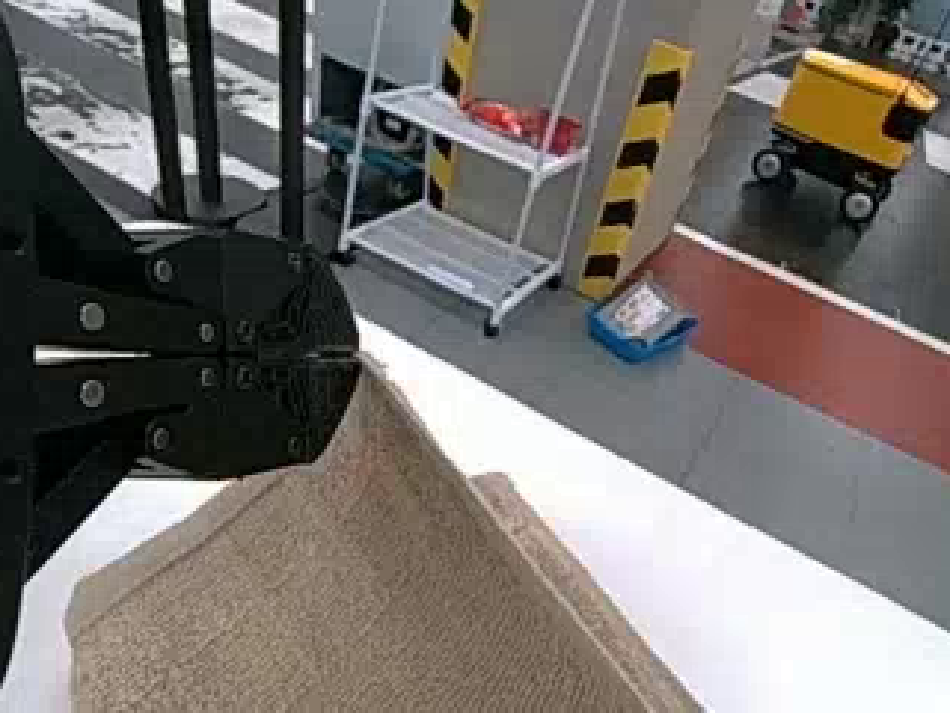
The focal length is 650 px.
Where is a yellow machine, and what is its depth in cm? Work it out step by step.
Location: (853, 111)
Edge pixels: (782, 104), (903, 161)
Size in the image = √((903 - 782)² + (161 - 104)²) = 134 px
Real size ≈ 69.8 cm
Distance from the camera = focal length · real size / size in the image = 650 · 69.8 / 134 = 338.6 cm
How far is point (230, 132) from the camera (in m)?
2.51
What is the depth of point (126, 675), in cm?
21.1
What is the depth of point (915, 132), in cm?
332.2
